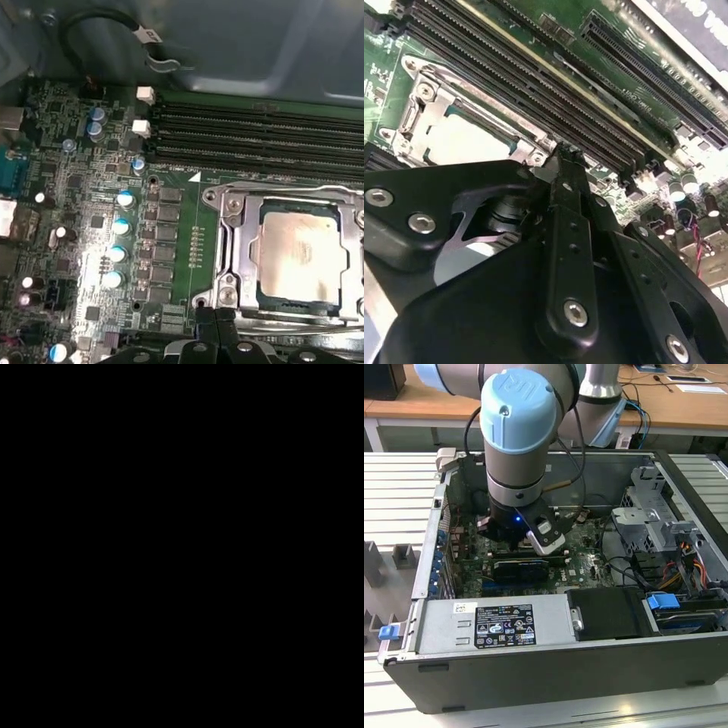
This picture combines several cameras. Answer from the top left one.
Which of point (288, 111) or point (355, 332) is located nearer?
point (355, 332)

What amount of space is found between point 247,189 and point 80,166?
0.09 m

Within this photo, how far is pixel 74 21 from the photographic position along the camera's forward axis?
0.16 meters

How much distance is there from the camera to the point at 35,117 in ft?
0.69

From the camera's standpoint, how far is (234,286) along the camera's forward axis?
7.01 inches

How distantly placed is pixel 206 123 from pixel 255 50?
47mm

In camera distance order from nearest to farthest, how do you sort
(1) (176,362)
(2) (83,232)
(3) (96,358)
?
(1) (176,362) → (3) (96,358) → (2) (83,232)

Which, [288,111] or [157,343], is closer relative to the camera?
[157,343]

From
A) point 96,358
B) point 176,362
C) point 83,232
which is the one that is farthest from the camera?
point 83,232

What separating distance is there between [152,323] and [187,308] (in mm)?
19

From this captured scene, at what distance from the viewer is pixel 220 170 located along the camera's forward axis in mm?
199

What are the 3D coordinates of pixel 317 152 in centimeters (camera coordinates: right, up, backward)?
(7.6, 1.7, -20.1)

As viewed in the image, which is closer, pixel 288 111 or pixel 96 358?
pixel 96 358

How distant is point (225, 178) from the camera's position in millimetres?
198

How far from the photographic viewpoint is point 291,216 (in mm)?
184

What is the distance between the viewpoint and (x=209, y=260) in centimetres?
18.6

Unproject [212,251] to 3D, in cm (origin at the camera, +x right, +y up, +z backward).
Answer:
(1.6, -3.6, -18.7)

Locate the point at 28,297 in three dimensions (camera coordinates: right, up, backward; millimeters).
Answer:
(-72, -55, -170)

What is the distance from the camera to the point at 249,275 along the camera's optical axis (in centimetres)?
17.7

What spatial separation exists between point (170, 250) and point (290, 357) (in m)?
0.08

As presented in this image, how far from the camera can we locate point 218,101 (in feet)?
0.69

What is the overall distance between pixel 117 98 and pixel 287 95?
0.10 meters

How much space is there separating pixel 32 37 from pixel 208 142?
0.331 ft
